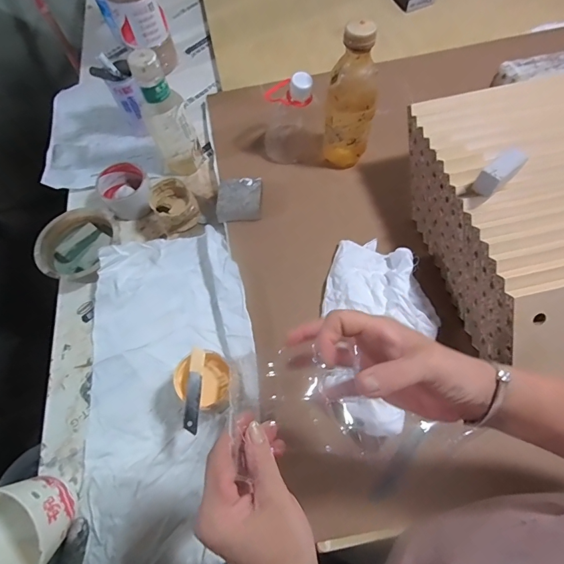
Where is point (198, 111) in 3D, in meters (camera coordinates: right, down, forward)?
(-0.170, -0.347, 0.770)

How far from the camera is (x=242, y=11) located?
2.821 feet

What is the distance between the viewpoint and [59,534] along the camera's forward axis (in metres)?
0.389

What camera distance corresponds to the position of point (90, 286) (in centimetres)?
59.9

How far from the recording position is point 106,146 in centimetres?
72.8

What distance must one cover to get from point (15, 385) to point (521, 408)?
1.789m

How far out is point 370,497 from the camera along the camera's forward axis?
1.477ft

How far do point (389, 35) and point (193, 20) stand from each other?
45.7 centimetres

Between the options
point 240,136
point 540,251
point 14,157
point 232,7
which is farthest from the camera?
point 14,157

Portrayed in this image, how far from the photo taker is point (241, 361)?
50.3 cm

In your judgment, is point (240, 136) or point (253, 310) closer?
point (253, 310)

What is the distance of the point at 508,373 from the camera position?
0.281 meters

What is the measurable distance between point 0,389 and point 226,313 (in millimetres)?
1431

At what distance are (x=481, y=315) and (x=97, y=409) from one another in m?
0.512

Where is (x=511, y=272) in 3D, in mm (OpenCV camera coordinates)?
(245, -10, 404)

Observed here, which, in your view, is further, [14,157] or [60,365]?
[14,157]

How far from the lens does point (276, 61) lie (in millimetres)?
778

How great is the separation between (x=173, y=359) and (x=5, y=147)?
4.581 feet

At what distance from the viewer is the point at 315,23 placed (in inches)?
32.37

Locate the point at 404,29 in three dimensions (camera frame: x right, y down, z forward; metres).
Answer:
(0.263, -0.542, 0.815)

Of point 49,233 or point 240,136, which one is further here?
point 240,136

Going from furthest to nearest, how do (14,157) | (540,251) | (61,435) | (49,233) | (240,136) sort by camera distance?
(14,157)
(240,136)
(49,233)
(61,435)
(540,251)

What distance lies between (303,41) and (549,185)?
588 mm
